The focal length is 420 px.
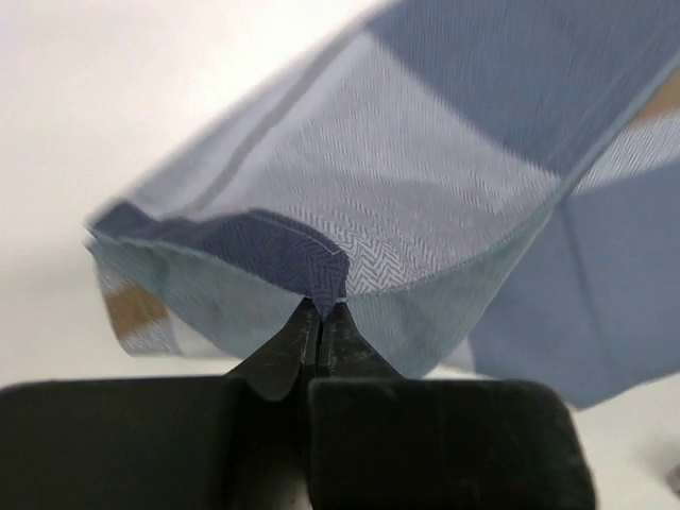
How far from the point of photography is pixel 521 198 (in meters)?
0.239

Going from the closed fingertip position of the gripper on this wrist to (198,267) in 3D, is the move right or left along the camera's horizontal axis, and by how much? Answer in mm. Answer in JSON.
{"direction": "left", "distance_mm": 68}

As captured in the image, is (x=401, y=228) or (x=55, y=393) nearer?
(x=55, y=393)

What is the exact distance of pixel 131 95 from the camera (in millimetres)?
241

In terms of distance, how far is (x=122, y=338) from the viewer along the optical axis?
0.229 m

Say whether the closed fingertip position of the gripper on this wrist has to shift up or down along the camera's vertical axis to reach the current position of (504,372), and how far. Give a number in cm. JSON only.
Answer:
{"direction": "down", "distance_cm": 5.1}

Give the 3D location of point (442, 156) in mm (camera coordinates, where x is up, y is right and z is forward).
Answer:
(60, 58, 241)

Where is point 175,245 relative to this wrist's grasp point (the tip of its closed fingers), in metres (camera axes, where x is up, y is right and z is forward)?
(0.024, -0.080, 0.063)

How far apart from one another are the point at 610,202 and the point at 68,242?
32.7cm

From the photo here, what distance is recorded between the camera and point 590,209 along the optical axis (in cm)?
24.9

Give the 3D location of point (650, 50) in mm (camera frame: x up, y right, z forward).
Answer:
(120, 176, 235)

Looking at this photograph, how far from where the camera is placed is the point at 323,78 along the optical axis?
0.237 meters

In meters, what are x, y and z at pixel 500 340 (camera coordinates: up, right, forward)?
(-0.048, 0.095, 0.250)

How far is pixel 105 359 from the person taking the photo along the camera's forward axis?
0.252m

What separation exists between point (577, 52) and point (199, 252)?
23.8cm

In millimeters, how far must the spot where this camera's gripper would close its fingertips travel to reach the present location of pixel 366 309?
80

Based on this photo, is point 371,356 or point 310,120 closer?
point 371,356

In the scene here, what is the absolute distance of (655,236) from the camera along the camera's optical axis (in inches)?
9.78

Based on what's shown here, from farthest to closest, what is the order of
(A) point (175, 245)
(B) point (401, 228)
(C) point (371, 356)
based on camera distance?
(B) point (401, 228) → (A) point (175, 245) → (C) point (371, 356)

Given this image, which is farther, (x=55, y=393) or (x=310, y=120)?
(x=310, y=120)

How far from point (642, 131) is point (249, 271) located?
24.0cm

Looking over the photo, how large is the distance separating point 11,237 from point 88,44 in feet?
0.405

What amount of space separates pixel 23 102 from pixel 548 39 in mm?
308

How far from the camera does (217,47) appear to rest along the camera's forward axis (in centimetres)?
23.9

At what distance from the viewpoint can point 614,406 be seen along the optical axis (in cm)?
25.9

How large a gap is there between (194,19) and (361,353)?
0.767 ft

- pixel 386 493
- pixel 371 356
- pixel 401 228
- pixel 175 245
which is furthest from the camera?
pixel 401 228
